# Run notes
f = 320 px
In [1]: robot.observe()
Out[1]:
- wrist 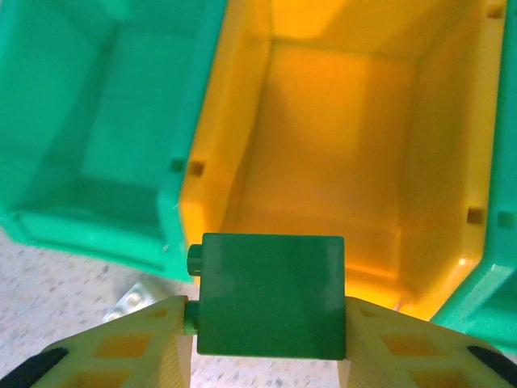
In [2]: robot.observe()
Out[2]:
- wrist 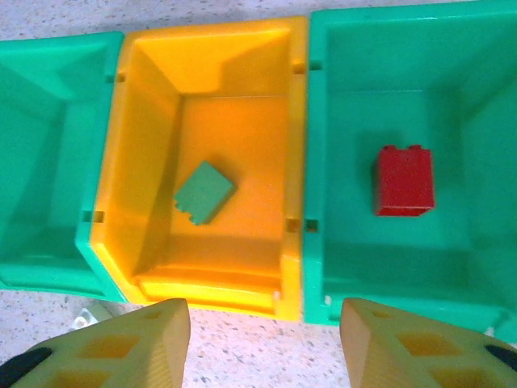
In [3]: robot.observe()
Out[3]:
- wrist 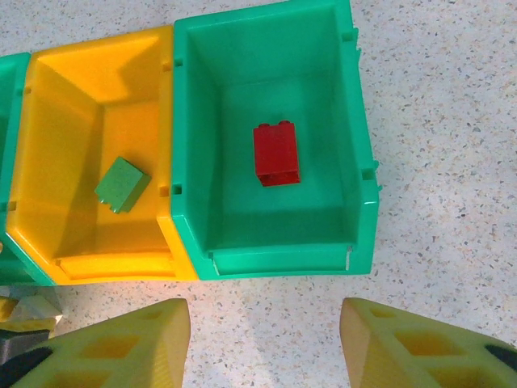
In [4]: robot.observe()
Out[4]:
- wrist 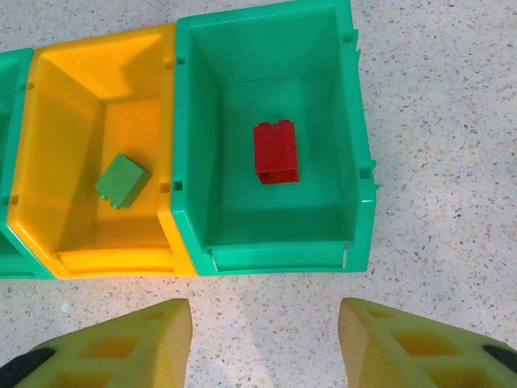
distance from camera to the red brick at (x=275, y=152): 23.7 cm
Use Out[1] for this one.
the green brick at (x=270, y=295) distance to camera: 8.1 cm
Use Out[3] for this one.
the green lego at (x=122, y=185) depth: 27.3 cm
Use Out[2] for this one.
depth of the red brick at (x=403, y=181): 19.7 cm
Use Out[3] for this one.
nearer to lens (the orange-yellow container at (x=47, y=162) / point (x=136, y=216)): The orange-yellow container at (x=47, y=162)
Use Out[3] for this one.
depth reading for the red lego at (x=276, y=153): 23.4 cm
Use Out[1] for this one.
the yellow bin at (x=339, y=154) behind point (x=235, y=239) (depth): 12.2 cm
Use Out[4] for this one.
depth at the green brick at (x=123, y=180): 27.5 cm
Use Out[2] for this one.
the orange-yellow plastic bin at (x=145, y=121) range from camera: 22.0 cm
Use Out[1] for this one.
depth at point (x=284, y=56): 22.0 cm
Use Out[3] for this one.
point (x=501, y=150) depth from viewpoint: 23.8 cm
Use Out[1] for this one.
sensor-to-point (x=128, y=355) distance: 7.1 cm
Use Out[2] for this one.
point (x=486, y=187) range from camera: 19.4 cm
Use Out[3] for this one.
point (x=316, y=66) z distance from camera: 26.2 cm
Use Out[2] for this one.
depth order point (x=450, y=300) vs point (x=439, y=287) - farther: Point (x=439, y=287)
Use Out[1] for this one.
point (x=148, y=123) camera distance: 22.7 cm
